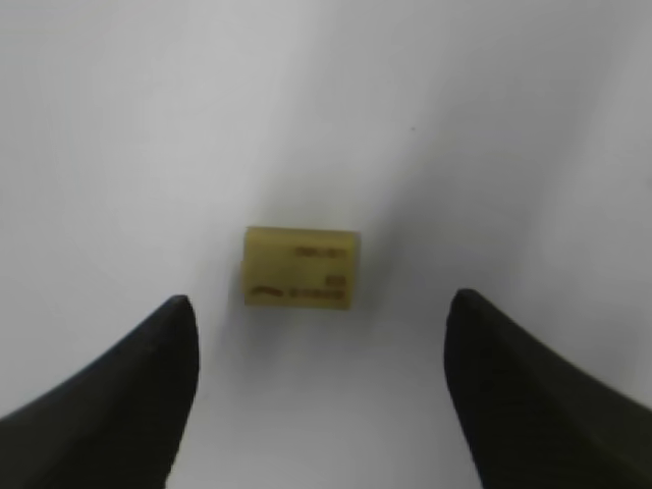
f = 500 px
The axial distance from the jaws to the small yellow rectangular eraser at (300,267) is 0.9 in.
